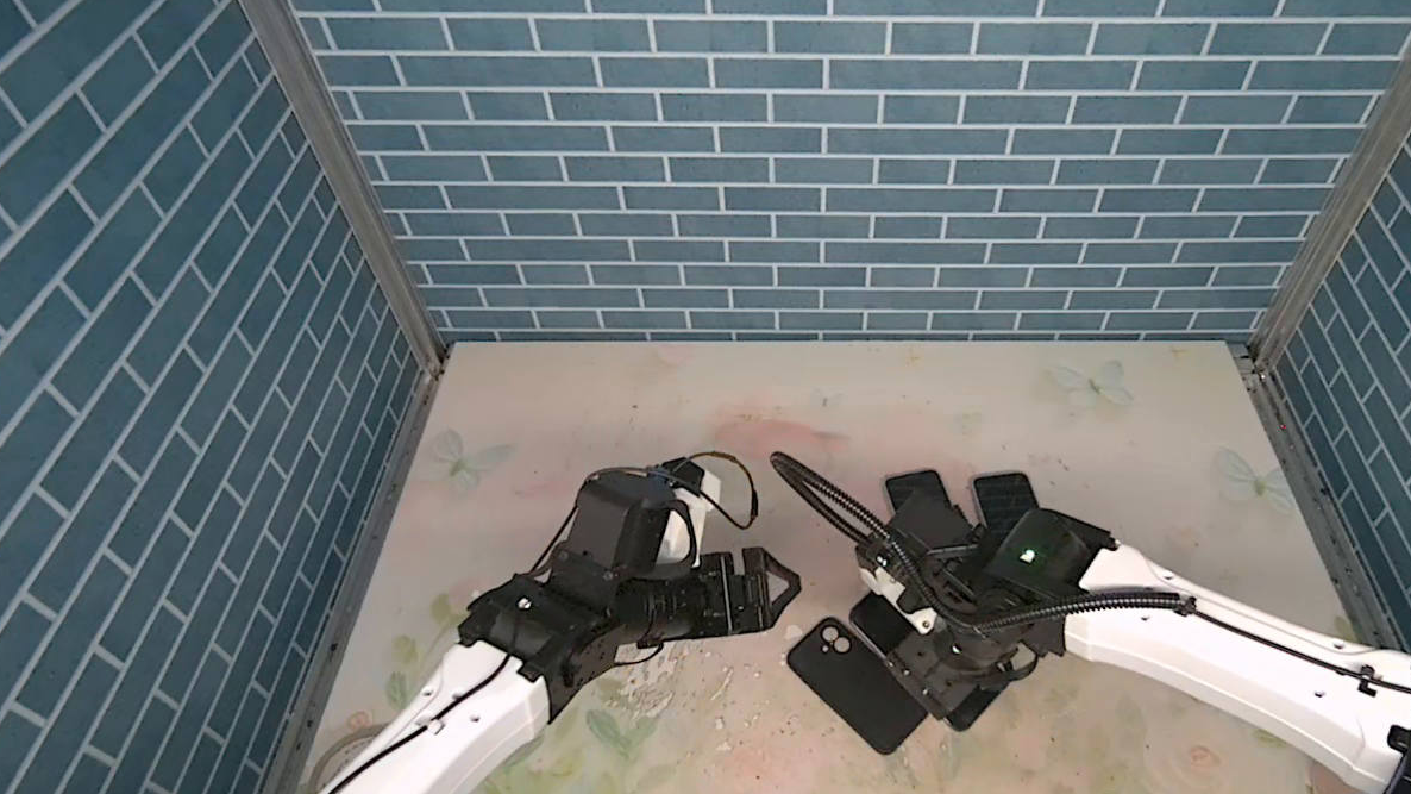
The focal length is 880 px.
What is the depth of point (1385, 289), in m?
1.02
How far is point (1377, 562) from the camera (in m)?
1.04
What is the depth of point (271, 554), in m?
0.91
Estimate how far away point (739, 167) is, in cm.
104.7
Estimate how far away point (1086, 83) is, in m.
0.97
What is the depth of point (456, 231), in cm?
111.9
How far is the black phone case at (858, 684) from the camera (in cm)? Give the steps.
Endpoints: (806, 633), (909, 736)
Physical size ~ 15.1 cm
Apparent size = sqrt((909 - 806)**2 + (736 - 633)**2) = 146 px
Depth = focal length * physical size / apparent size = 880 * 15.1 / 146 = 91.0 cm
